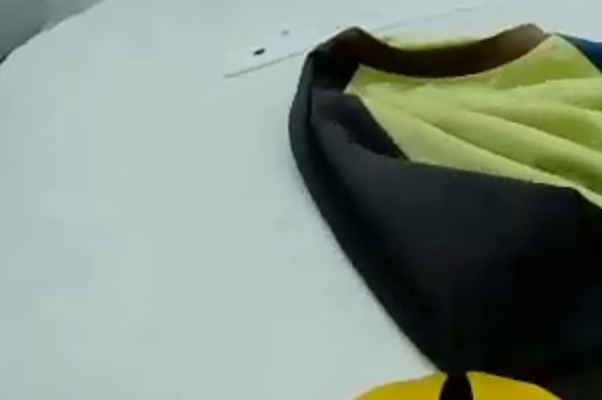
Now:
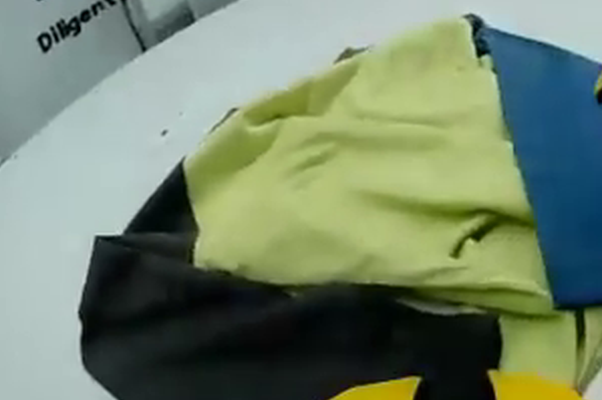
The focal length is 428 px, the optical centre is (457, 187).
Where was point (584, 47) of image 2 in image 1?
out of view
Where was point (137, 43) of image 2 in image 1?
out of view
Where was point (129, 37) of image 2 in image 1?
out of view
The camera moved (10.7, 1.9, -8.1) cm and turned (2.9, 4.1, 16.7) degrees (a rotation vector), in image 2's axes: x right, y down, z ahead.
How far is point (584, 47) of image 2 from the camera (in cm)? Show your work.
In image 1: out of view, so can't triangulate
Depth by eye: about 34.0 cm
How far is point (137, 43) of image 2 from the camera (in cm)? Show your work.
In image 1: out of view, so can't triangulate
Depth by eye: about 181.2 cm
